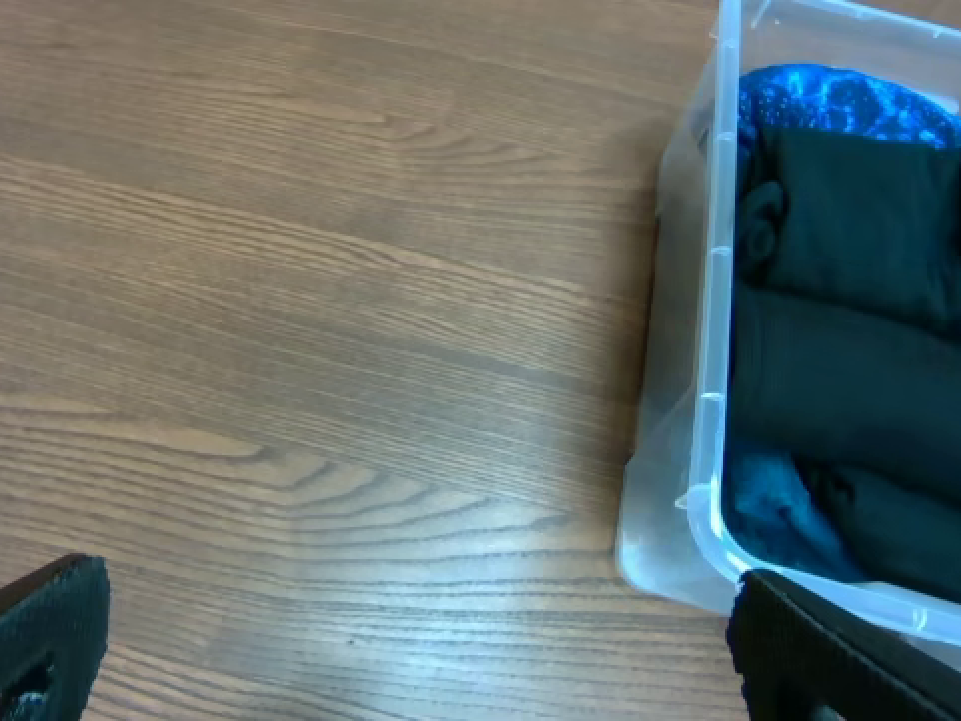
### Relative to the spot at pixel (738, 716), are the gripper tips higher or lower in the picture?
In the picture, the gripper tips appear higher than the spot at pixel (738, 716).

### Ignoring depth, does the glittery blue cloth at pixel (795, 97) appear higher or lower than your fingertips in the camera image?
In the camera image, the glittery blue cloth at pixel (795, 97) appears higher than the fingertips.

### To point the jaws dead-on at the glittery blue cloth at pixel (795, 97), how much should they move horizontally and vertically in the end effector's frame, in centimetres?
Move the gripper 22 cm to the right and 5 cm up.

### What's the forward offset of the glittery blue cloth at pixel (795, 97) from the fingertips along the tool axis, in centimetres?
About 34 cm along the axis.

